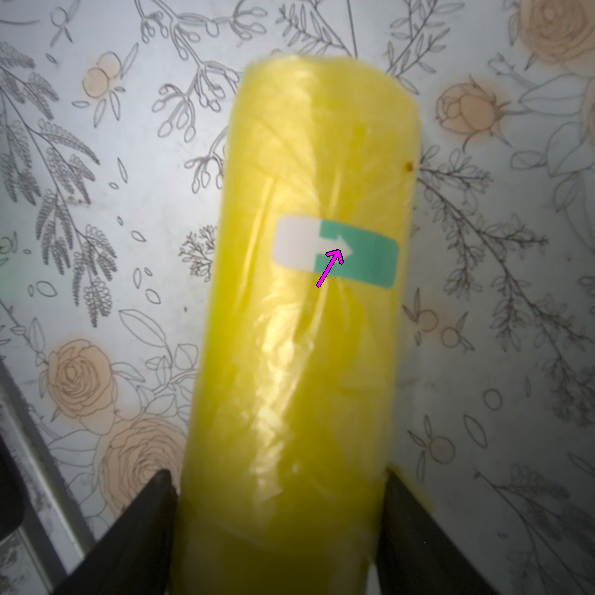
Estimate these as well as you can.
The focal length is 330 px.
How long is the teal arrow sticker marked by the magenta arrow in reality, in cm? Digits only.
3
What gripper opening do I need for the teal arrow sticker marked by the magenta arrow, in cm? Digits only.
1
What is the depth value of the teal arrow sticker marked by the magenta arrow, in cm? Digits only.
7
